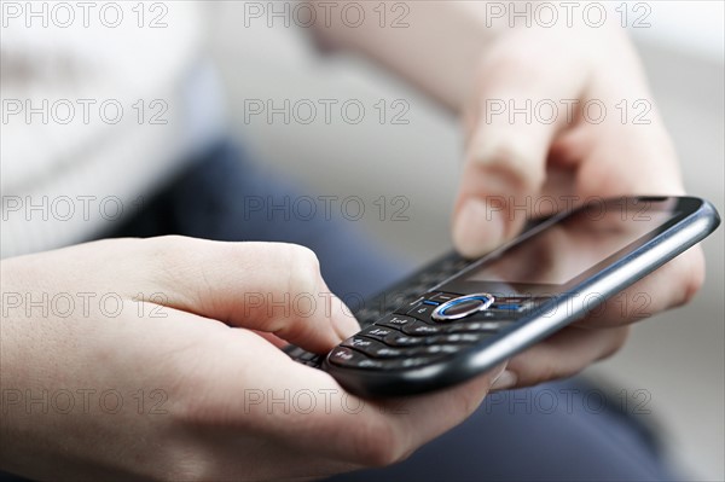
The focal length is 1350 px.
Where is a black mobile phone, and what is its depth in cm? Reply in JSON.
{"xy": [509, 295], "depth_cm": 30.5}
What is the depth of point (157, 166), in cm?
45.5
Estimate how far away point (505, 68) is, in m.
0.40
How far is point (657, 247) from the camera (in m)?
0.30
